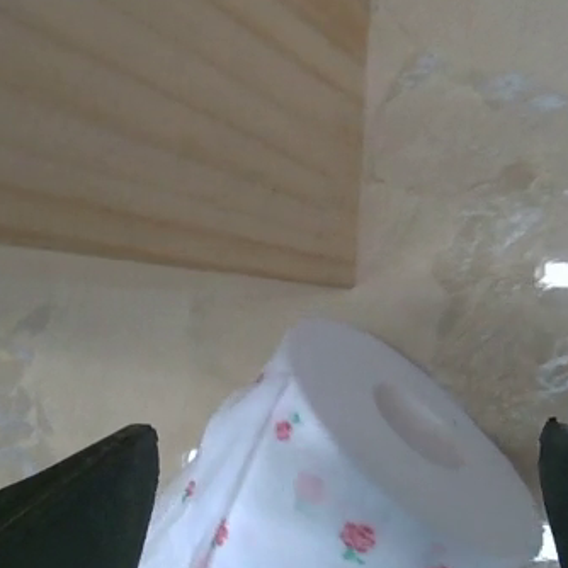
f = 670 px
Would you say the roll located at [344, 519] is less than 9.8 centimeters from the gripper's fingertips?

yes

